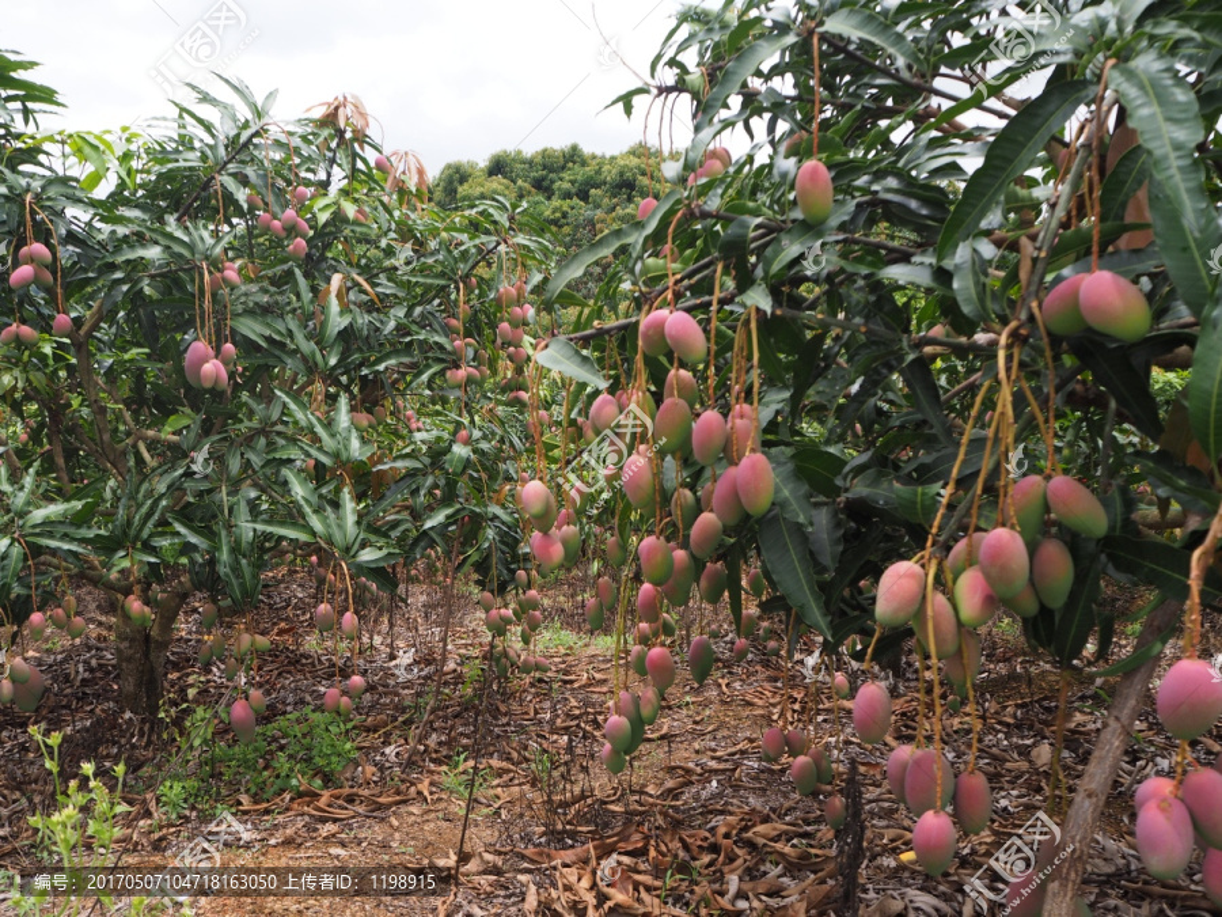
The green leaf at (1012, 158) or the tree trunk at (141, 660): which one is farther away from the camera? tree trunk
Would the green leaf at (1012, 158) go between two walls 0.04 meters apart? Answer yes or no. No.
The length of the ripening mango at (1164, 837) is what? Give it in metres. Leave out the unit. 0.09
How long is the cluster of mangoes at (956, 640) please? Give it in metres. Leave out the unit. 0.50
width of the ripening mango at (1164, 837)? Give it in metres. Leave out the unit. 0.06
